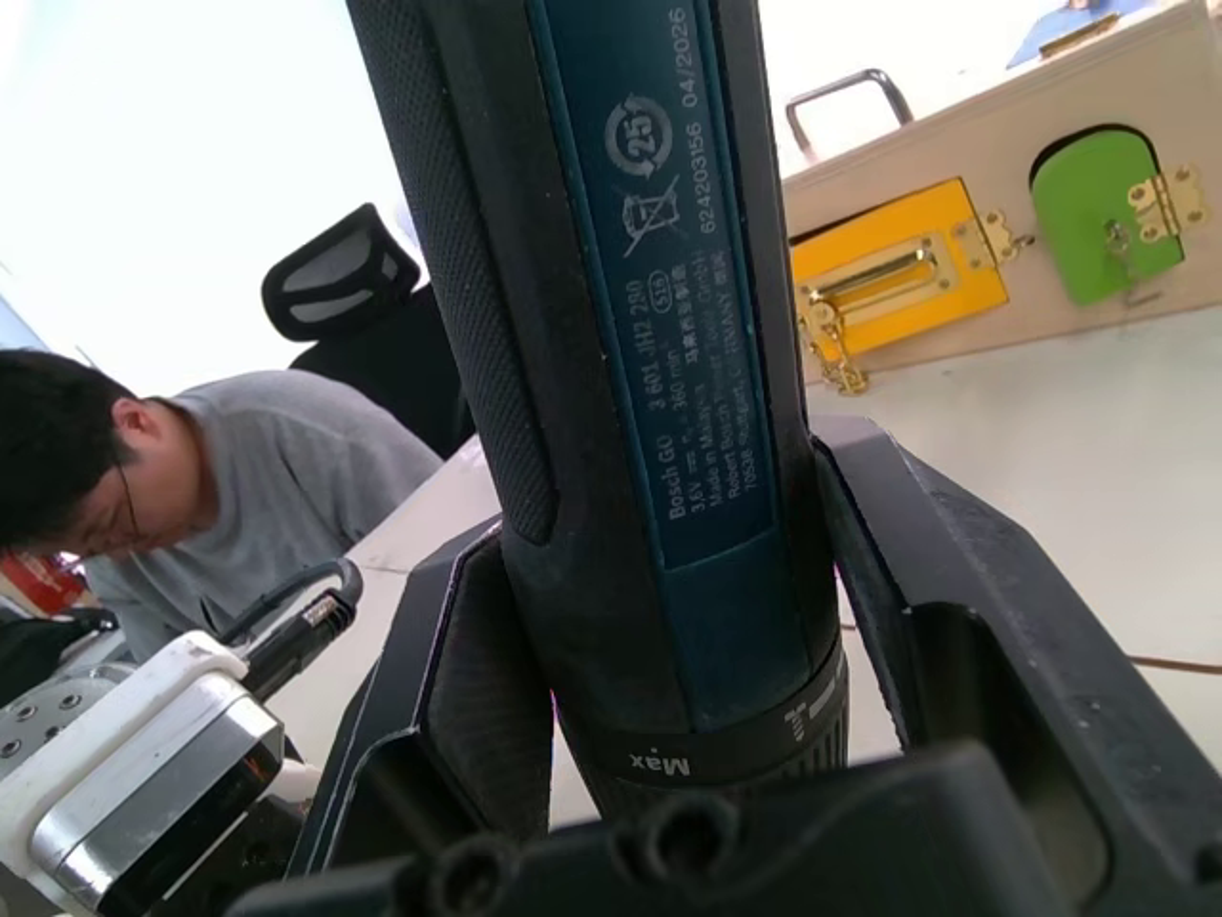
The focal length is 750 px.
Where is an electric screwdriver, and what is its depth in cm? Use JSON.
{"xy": [583, 151], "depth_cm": 5.7}
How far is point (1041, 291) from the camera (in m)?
0.355
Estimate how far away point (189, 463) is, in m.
0.842
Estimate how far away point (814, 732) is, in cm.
8.3
